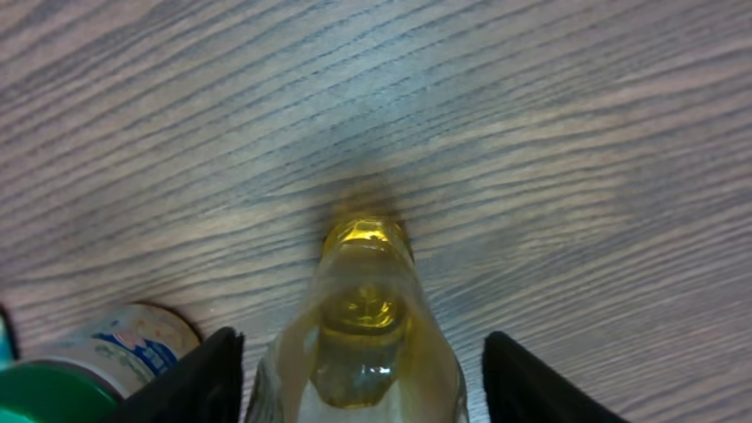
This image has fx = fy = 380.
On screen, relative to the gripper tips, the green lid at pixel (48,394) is lower.
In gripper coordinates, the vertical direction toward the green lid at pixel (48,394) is down.
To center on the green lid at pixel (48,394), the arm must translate left.
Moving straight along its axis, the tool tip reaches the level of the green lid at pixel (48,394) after 1.4 cm.
